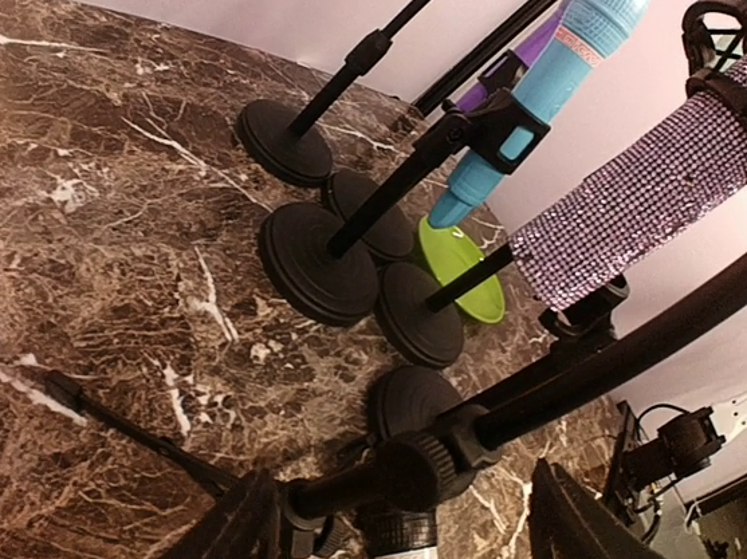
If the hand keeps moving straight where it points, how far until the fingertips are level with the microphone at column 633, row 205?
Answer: The microphone at column 633, row 205 is 73 mm ahead.
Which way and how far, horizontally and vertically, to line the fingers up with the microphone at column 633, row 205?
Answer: The offset is 79 mm to the right and 43 mm up.
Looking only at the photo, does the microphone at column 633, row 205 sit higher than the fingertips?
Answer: Yes.
